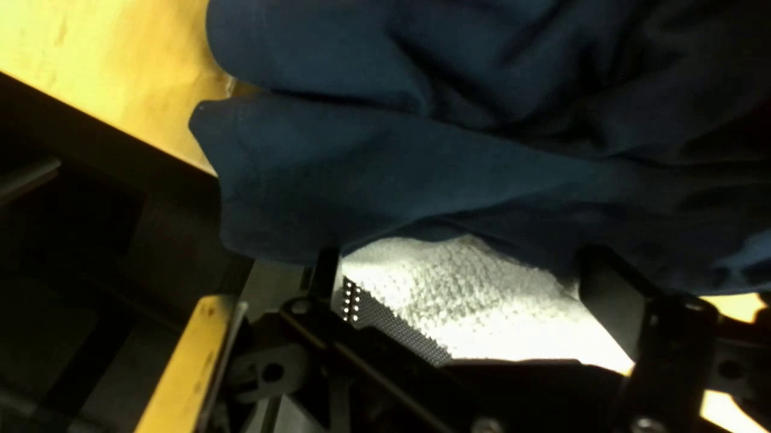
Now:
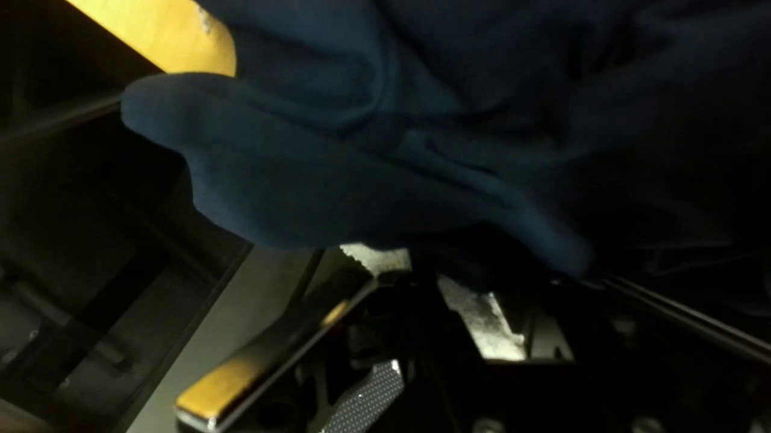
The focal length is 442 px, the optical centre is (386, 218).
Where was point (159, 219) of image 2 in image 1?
[117, 283]
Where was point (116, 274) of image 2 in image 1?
[79, 349]
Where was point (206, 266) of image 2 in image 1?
[175, 322]
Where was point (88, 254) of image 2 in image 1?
[44, 334]
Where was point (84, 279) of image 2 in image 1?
[44, 361]
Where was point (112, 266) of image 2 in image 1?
[73, 342]
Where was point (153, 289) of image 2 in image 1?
[121, 357]
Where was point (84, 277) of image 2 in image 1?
[43, 359]
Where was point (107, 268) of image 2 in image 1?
[68, 344]
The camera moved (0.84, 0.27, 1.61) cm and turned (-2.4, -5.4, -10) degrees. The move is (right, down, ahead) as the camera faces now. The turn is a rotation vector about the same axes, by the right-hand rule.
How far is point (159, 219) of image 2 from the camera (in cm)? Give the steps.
Same point in image 1: (117, 283)
Lens distortion: small
Corrected for the turn = (117, 283) rotated by (2.4, 5.4, 10) degrees = (167, 220)
Disparity in x = 167 − 159 = 8 px, too small to triangulate
Depth by eye ≈ 109.7 cm
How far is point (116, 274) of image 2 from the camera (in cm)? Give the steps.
Same point in image 1: (79, 349)
Lens distortion: small
Corrected for the turn = (79, 349) rotated by (2.4, 5.4, 10) degrees = (124, 274)
Disparity in x = 124 − 116 = 8 px, too small to triangulate
Depth by eye ≈ 104.6 cm
